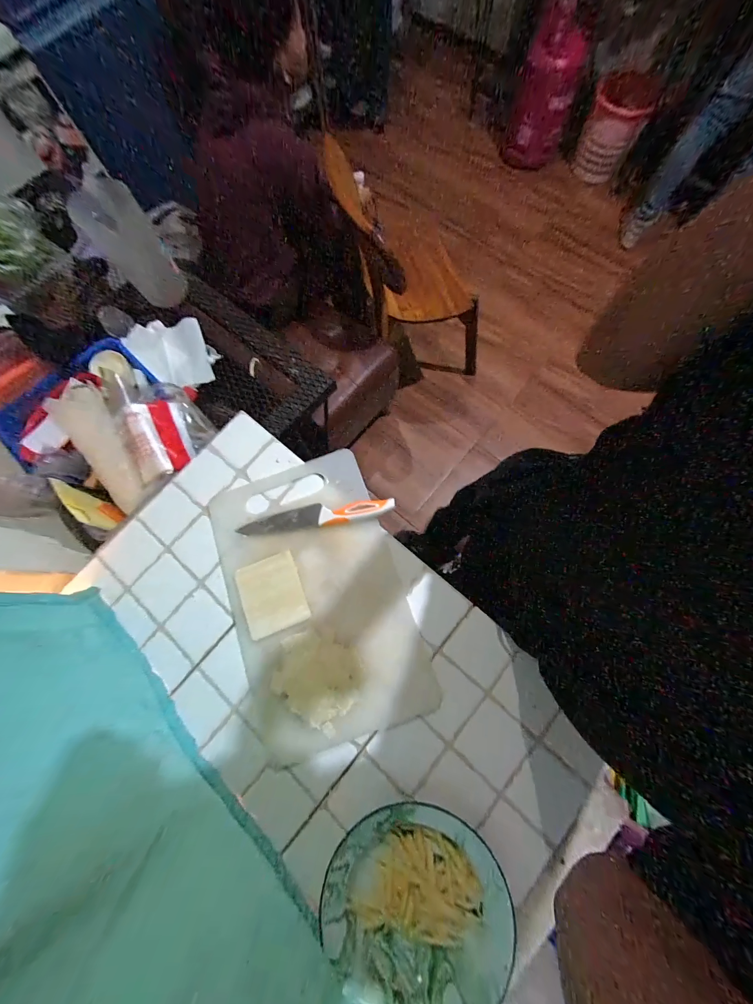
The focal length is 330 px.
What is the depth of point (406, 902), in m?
0.359
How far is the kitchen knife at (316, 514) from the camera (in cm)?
50.6
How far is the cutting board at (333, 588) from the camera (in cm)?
48.5
